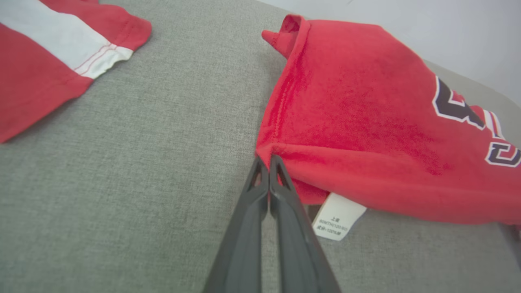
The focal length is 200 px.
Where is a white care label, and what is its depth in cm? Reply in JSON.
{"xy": [338, 221], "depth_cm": 12.8}
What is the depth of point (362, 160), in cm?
14.7
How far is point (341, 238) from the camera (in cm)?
13.0
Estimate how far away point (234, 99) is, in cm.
16.2
